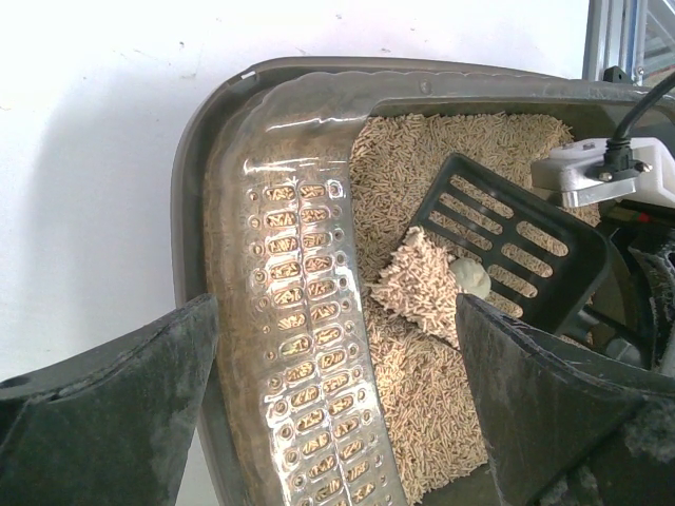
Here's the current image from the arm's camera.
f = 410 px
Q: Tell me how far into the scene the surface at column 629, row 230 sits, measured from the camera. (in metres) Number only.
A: 0.24
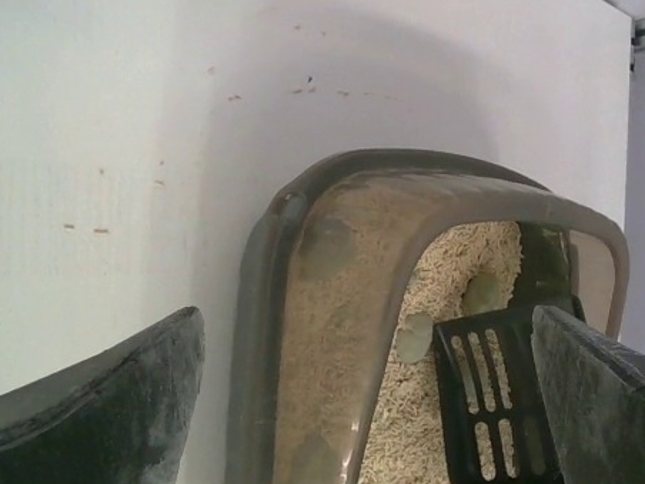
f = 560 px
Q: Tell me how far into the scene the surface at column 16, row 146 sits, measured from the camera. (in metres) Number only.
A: 0.24
